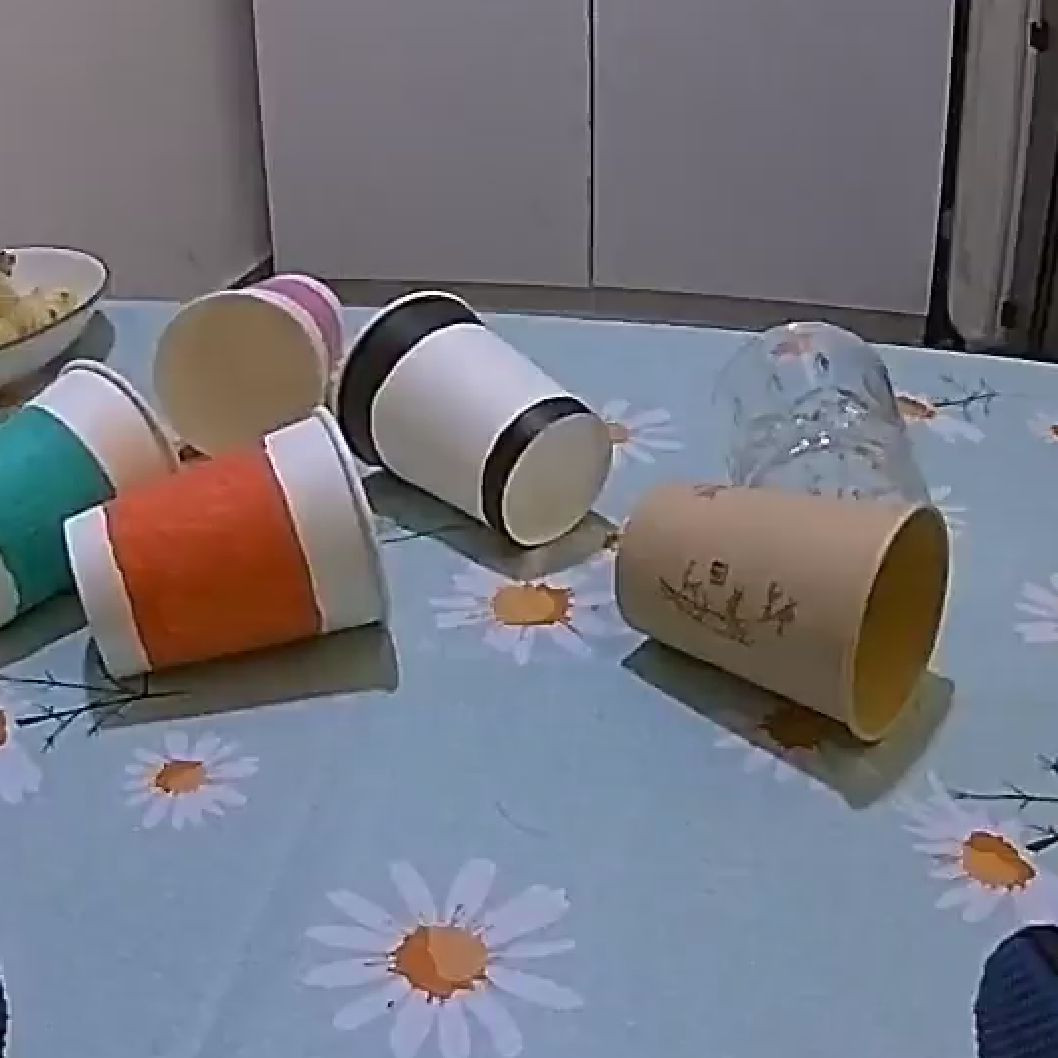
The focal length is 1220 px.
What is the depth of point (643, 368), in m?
0.586
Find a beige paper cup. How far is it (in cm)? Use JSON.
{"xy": [786, 596], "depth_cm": 32.9}
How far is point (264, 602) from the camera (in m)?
0.364
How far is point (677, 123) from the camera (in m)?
1.593
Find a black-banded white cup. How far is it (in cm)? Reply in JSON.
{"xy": [479, 418], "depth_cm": 42.6}
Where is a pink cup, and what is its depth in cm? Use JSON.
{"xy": [252, 358], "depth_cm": 48.9}
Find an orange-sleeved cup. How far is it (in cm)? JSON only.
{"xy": [226, 566], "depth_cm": 35.8}
